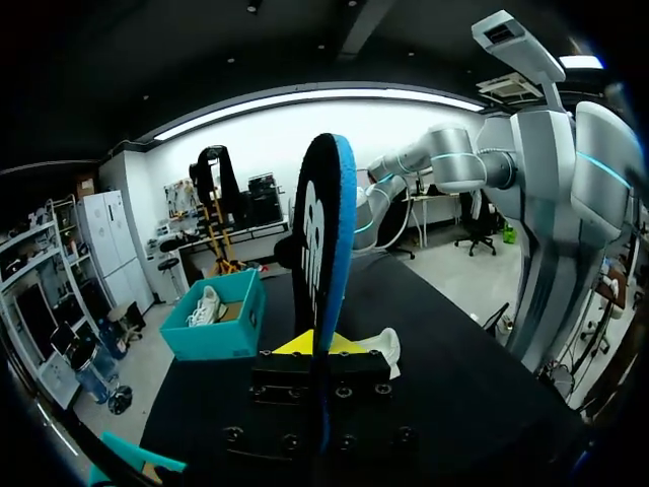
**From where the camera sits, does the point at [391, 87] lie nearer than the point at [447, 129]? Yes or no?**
no

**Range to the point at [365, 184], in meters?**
3.13 m

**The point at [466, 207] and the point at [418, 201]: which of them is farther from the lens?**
the point at [418, 201]

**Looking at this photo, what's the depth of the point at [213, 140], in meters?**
2.74 m

